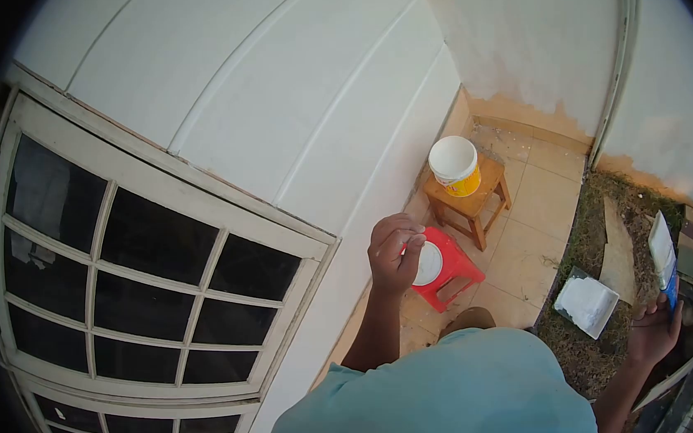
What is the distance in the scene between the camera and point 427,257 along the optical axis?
38.41 inches

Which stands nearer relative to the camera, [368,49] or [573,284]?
[368,49]

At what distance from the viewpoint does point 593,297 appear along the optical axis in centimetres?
79.5

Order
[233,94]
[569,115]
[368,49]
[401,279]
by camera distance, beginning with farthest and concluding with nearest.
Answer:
[569,115], [368,49], [233,94], [401,279]

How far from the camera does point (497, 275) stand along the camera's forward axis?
1129 mm

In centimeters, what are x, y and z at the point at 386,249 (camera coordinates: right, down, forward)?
(5.4, 4.5, 33.8)

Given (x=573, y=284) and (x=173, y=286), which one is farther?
(x=573, y=284)

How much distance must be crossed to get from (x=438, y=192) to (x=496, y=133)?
2.554 feet

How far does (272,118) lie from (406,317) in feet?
4.09

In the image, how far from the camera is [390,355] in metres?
0.39

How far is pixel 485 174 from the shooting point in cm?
91.0

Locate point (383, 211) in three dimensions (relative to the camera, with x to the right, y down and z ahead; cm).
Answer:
(16.2, -2.3, 109.8)

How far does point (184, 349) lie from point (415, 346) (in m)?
1.19

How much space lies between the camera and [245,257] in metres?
1.90

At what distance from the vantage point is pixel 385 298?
0.36 metres

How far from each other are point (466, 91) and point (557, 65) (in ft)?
2.01

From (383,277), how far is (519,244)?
1.16m

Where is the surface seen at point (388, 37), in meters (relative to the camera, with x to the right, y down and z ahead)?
(0.143, -0.667, 0.762)

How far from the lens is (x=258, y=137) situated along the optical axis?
618mm

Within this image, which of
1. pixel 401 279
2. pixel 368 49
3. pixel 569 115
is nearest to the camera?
pixel 401 279

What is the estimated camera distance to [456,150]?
38.04 inches

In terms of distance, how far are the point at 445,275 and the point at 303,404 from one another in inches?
32.77

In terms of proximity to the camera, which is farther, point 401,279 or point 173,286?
point 173,286
